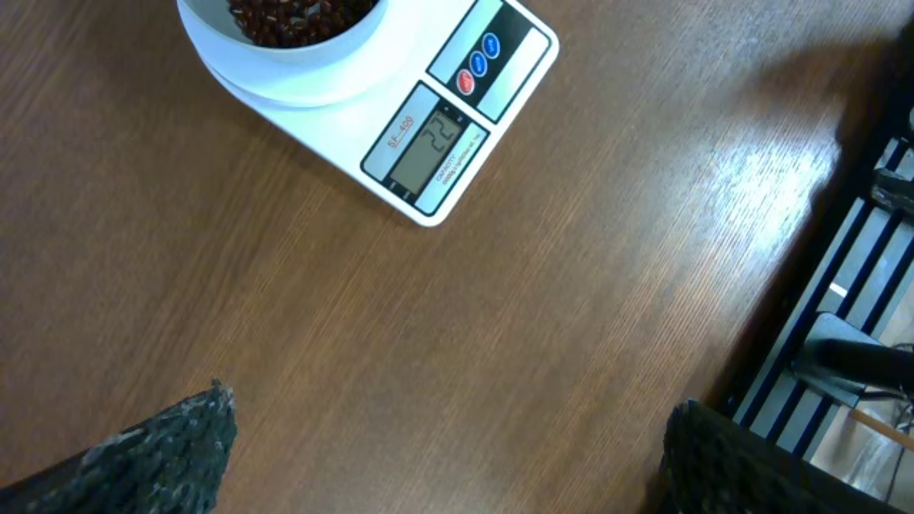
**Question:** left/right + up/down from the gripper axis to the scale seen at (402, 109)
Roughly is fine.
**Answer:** Left 35 millimeters, then up 29 millimeters.

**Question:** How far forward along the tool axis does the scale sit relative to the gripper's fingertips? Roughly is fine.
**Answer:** 229 millimeters.

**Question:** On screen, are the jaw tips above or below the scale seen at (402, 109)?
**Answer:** Below.

